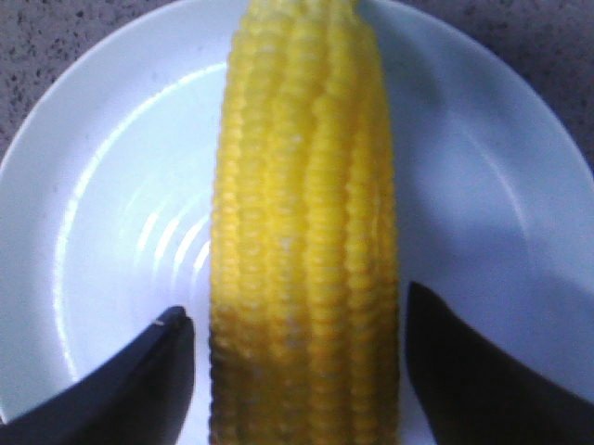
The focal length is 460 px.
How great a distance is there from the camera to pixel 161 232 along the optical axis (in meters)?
0.150

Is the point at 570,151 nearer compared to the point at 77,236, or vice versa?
the point at 570,151

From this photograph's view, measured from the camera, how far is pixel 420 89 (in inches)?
5.19

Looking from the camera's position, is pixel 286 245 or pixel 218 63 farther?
pixel 218 63

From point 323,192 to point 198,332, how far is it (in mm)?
79

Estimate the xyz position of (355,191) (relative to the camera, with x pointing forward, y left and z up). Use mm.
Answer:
(97, -13, 4)

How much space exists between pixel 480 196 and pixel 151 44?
0.105m

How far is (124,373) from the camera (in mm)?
86

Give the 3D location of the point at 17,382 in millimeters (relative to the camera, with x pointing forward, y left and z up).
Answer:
(144, 87, -54)

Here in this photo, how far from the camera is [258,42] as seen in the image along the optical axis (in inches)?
4.00

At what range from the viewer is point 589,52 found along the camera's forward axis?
13.1cm

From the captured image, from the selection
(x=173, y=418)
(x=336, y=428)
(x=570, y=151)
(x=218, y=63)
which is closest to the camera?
(x=173, y=418)

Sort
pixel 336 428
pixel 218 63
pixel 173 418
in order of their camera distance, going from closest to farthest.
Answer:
pixel 173 418, pixel 336 428, pixel 218 63

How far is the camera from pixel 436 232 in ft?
0.453

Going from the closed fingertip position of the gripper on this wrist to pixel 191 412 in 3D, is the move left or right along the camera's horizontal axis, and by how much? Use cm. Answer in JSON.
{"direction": "left", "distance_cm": 1.8}

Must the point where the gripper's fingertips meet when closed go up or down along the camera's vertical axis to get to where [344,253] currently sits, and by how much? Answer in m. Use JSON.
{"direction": "up", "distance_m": 0.023}

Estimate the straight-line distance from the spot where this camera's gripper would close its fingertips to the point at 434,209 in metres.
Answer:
0.055

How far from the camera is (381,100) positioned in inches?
4.11

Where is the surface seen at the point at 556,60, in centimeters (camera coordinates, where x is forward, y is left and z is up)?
(13.3, -7.6, 4.3)

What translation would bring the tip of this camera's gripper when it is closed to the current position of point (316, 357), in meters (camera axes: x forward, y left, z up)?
(-0.022, -0.002, 0.002)

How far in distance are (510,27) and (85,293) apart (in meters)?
0.156

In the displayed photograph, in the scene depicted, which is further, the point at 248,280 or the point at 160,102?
the point at 160,102

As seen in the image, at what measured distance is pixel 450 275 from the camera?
0.453 feet

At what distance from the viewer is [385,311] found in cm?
10.0

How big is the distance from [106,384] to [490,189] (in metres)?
0.108

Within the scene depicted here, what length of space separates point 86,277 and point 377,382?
0.357ft

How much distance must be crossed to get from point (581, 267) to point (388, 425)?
0.079 meters
